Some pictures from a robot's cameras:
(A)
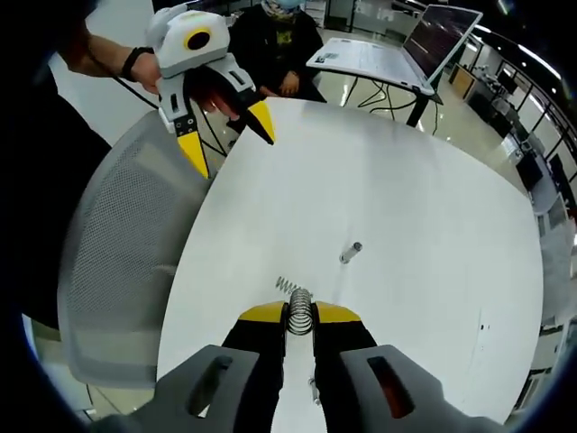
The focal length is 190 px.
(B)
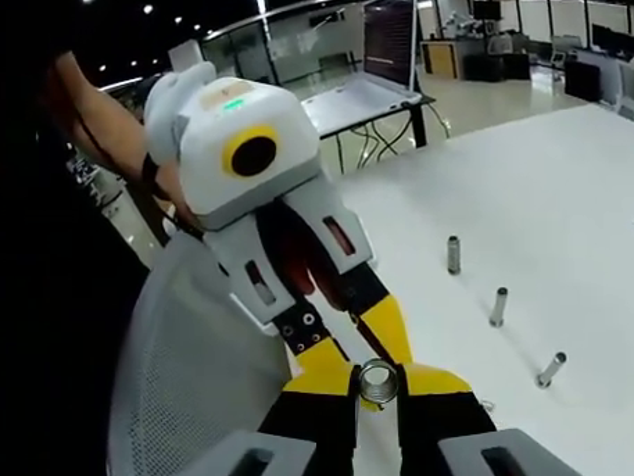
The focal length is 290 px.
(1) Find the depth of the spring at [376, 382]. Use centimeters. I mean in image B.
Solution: 11.8
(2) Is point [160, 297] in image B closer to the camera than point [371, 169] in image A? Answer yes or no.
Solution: yes
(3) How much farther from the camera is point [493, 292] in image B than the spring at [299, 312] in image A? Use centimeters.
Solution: 19.7
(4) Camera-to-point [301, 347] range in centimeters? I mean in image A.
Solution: 21.2
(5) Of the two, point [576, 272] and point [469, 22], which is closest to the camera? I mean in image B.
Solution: point [576, 272]
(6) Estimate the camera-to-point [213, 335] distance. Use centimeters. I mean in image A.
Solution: 21.4
